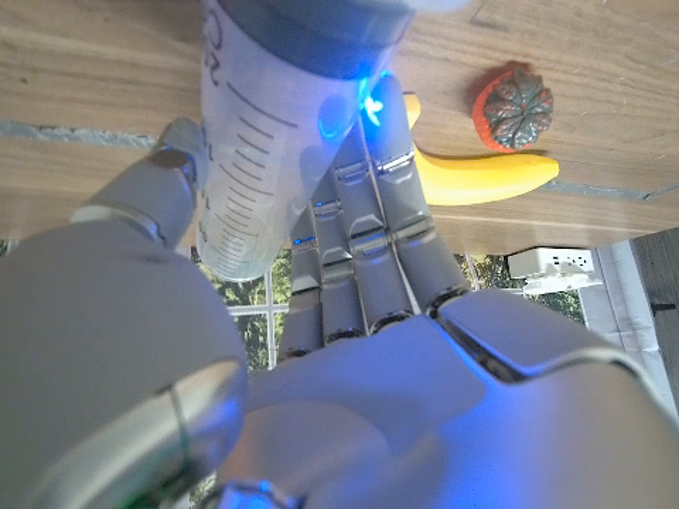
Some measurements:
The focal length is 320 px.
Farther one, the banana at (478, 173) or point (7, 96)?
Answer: The banana at (478, 173).
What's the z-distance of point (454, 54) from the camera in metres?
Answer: ~0.177 metres.
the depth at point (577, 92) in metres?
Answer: ~0.213 metres.
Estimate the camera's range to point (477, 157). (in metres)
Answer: ~0.280 metres.
